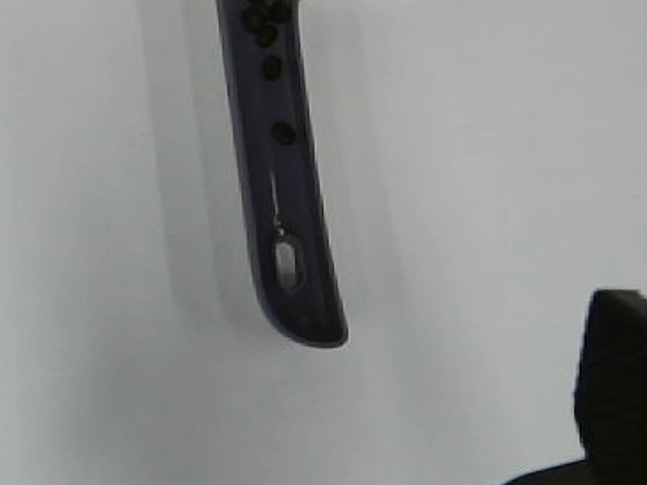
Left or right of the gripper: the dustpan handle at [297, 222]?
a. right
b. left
a. right
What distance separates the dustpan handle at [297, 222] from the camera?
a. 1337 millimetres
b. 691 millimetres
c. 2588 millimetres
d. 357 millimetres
d. 357 millimetres
